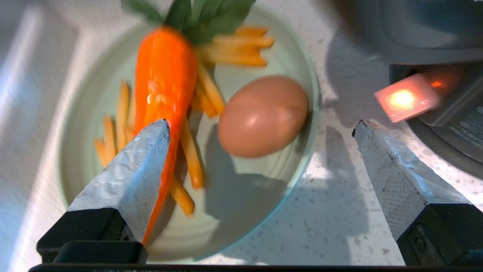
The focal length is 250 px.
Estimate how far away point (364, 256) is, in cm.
13.3
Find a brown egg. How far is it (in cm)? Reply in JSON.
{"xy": [262, 119], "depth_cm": 14.2}
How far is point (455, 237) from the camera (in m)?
0.064
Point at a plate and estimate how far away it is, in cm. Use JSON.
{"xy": [250, 183], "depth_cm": 16.6}
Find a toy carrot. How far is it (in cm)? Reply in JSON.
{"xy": [166, 65], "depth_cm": 16.5}
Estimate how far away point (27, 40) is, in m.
0.242
